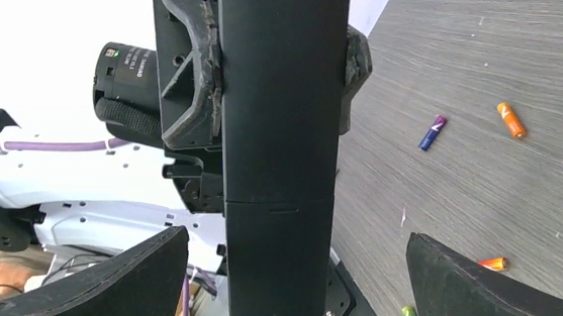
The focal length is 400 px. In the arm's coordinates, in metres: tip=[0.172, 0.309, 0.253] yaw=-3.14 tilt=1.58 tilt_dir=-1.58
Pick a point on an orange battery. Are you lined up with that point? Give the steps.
Orange battery: at (517, 129)
Going straight down, the gripper lands at: (296, 237)
Error right in the picture ≈ 0.023 m
Error up in the picture ≈ 0.186 m
Picture right, in the arm's axes = (cos(yaw), sin(yaw)) = (cos(-3.14), sin(-3.14)) = (-1.000, -0.002)
Picture up, in the arm's axes = (-sin(yaw), cos(yaw)) = (0.002, -1.000)
Move = error right × picture right + error up × picture up = 0.023 × (-1.000, -0.002) + 0.186 × (0.002, -1.000) = (-0.023, -0.186) m
Goal = tip + move = (0.172, 0.309) + (-0.023, -0.186) = (0.149, 0.123) m
Length of the move = √((-0.023)² + (-0.186)²) = 0.187 m
Lined up (within 0.02 m)? 0.187 ≥ 0.02, so no
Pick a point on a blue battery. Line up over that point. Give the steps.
Blue battery: at (440, 121)
Going straight down, the gripper lands at: (296, 237)
Error right in the picture ≈ -0.043 m, after correcting for the viewing angle (in raw pixels, the point is right of the landing spot)
Error up in the picture ≈ 0.260 m
Picture right, in the arm's axes = (cos(yaw), sin(yaw)) = (cos(-3.14), sin(-3.14)) = (-1.000, -0.002)
Picture up, in the arm's axes = (-sin(yaw), cos(yaw)) = (0.002, -1.000)
Move = error right × picture right + error up × picture up = -0.043 × (-1.000, -0.002) + 0.260 × (0.002, -1.000) = (0.044, -0.260) m
Goal = tip + move = (0.172, 0.309) + (0.044, -0.260) = (0.216, 0.049) m
Length of the move = √(0.044² + (-0.260)²) = 0.264 m
Lined up before moving (within 0.02 m)? 0.264 ≥ 0.02, so no
